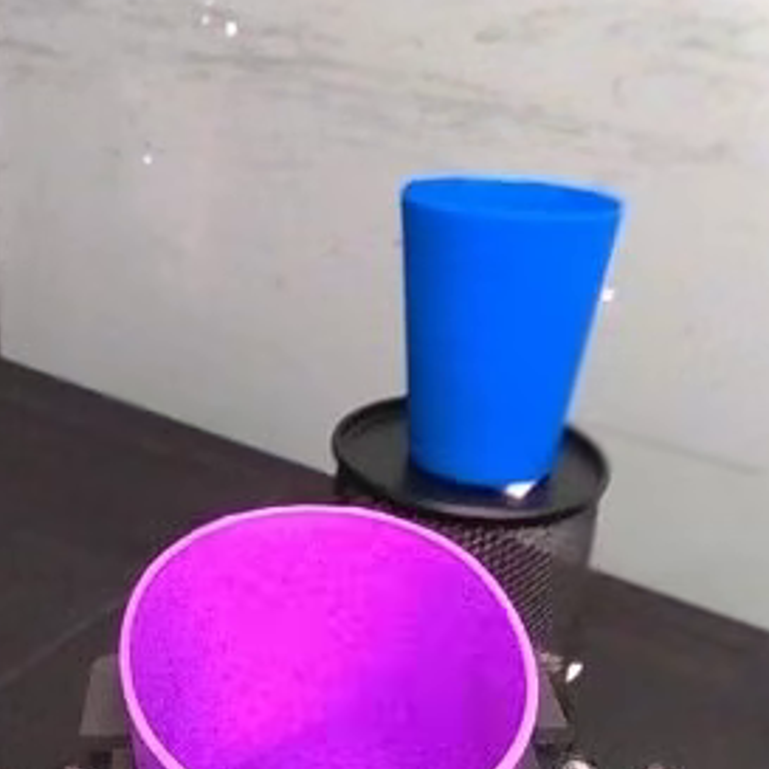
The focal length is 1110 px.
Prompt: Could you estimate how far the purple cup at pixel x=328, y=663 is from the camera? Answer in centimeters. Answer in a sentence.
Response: In this image, the depth of the purple cup at pixel x=328, y=663 is roughly 16.8 cm.

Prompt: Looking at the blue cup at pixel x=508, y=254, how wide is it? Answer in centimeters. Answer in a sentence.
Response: For the blue cup at pixel x=508, y=254, the width is 5.0 cm.

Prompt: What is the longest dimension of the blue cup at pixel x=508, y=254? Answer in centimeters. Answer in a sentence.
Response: The true length of the blue cup at pixel x=508, y=254, not its pixel size, is 9.5 cm.

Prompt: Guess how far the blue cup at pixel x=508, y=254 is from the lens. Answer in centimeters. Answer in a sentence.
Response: The estimated depth of the blue cup at pixel x=508, y=254 from the camera is 29.3 cm.

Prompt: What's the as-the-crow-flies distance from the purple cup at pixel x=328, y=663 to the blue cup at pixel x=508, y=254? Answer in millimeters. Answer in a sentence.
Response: The direct distance between the purple cup at pixel x=328, y=663 and the blue cup at pixel x=508, y=254 works out to 155 mm.

